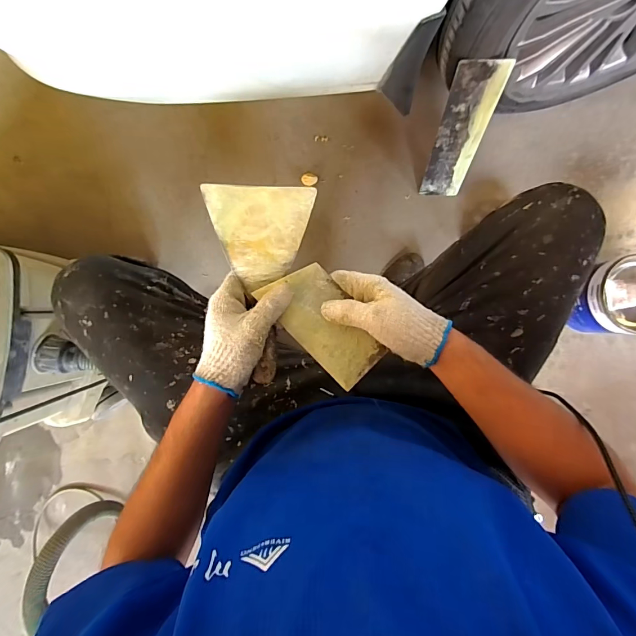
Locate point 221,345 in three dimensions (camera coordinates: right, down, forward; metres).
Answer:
(-0.096, 0.028, 0.375)

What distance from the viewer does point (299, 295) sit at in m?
0.401

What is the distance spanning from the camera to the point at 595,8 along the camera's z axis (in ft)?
1.915

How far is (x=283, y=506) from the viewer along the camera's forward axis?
0.309 metres

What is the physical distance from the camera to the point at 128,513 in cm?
37.9

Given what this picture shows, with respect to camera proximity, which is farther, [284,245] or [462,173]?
[462,173]

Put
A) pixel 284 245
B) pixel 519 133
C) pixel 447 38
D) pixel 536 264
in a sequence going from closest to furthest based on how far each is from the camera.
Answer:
pixel 284 245, pixel 536 264, pixel 447 38, pixel 519 133

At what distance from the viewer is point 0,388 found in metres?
0.577

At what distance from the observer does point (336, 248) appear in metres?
0.895

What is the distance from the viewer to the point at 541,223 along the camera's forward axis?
0.445m

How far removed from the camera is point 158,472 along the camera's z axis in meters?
0.381

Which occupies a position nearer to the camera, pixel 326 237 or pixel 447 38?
pixel 447 38

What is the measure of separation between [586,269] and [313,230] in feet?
1.920

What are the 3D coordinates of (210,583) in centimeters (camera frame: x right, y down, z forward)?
(-7.0, 17.5, 24.9)

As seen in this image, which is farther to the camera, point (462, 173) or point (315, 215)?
point (315, 215)

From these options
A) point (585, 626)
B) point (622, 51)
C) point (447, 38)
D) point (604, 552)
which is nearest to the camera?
point (585, 626)

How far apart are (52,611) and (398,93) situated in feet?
2.578

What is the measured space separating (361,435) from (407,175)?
676mm

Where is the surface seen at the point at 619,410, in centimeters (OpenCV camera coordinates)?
(67.2, 20.6, 84.3)

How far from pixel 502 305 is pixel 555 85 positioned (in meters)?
0.602

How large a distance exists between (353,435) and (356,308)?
0.450 ft

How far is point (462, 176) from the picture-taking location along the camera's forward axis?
2.644 feet

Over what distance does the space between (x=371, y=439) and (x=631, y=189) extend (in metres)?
0.881
